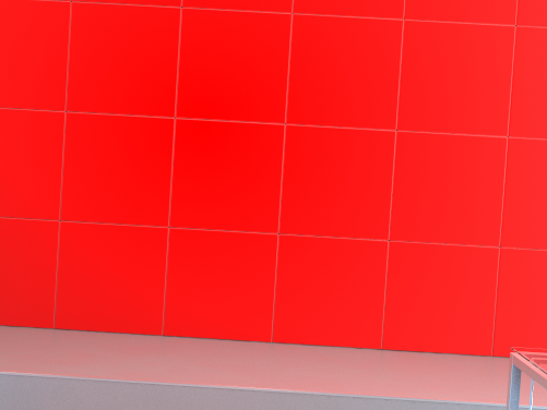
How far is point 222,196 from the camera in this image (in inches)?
173

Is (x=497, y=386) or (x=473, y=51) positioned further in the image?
(x=473, y=51)

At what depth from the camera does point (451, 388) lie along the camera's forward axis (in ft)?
12.8

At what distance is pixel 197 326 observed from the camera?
4440 millimetres

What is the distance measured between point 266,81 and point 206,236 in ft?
2.47

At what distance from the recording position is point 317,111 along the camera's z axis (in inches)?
173

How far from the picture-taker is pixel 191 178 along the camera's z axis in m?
4.38

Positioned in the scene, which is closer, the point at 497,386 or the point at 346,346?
the point at 497,386

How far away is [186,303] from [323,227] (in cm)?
72

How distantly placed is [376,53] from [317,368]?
142cm

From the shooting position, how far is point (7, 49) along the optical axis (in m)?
4.27

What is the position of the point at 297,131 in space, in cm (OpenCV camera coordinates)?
(11, -33, 440)

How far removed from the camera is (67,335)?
429 cm

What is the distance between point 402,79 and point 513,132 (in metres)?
0.55

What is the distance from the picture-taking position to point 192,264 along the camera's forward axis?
14.5ft

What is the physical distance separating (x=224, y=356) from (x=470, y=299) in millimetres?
1177

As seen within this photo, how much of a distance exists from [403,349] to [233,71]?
4.87 ft

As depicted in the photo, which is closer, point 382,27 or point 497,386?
point 497,386

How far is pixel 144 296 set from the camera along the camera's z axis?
14.5ft

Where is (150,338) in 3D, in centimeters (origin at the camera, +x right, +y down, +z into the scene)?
(-56, 60, 436)

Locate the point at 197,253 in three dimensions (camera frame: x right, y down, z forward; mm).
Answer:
(-349, 221, 4411)
